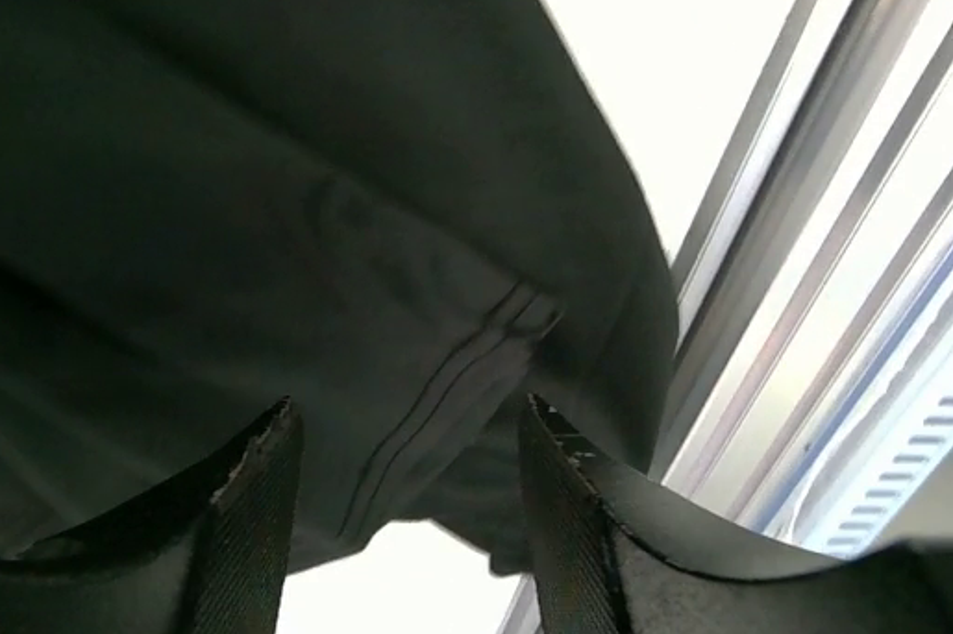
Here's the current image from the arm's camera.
1. Measure the sideways offset of the fabric at column 184, row 148 from the jaws.
Left by 2.0 in.
2. With 1.5 in more along my pointing direction, would I still be short of the fabric at column 184, row 148? (Y/N)
Y.
